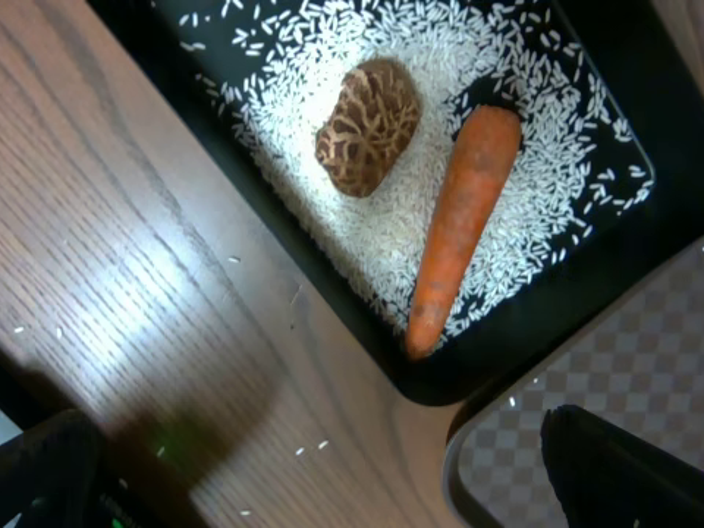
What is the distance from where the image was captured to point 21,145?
0.771 feet

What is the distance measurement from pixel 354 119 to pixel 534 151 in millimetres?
100

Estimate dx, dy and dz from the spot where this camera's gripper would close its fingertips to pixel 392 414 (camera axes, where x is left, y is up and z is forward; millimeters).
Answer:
(-31, -56, 191)

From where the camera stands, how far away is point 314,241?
257 mm

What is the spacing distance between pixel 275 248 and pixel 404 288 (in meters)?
0.07

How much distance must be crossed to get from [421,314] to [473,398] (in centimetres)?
7.3

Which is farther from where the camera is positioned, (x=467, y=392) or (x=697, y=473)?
(x=467, y=392)

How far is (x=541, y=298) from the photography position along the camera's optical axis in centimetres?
26.9

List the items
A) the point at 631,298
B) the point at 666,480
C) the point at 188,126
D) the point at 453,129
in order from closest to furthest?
the point at 666,480
the point at 188,126
the point at 453,129
the point at 631,298

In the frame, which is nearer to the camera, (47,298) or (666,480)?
(666,480)

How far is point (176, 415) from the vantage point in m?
0.28

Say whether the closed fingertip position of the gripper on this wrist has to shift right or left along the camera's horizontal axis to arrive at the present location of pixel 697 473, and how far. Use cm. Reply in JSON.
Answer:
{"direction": "right", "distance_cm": 5.6}

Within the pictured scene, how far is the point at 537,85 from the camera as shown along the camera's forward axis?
9.78 inches

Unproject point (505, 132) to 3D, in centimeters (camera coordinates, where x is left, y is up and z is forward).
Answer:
(-7.1, 6.1, 22.6)

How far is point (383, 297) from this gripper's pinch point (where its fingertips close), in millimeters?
174

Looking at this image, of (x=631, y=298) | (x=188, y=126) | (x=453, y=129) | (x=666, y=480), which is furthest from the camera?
(x=631, y=298)

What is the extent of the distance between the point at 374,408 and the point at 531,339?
0.10 metres

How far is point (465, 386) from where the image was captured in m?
0.26

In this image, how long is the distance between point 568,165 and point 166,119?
0.21m

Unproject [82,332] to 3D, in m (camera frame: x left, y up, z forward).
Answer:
(0.153, -0.039, 0.260)

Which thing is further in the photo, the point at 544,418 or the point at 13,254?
the point at 544,418

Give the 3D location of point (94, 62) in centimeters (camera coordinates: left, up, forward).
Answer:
(12.9, 10.1, 22.9)

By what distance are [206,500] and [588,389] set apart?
243mm

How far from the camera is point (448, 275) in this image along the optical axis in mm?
246

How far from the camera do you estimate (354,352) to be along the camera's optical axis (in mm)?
275

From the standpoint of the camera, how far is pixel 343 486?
295 millimetres

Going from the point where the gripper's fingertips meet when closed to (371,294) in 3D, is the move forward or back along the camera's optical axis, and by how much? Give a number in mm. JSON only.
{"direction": "forward", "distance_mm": 170}
